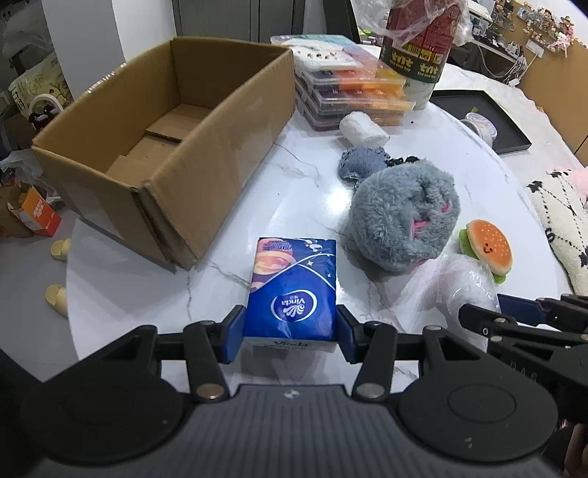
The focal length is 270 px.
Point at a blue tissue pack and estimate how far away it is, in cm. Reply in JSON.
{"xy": [294, 273], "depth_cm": 15.6}
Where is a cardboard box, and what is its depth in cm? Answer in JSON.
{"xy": [154, 153], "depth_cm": 25.8}
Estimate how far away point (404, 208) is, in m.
0.17
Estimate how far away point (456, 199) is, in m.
0.18
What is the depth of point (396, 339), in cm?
8.9
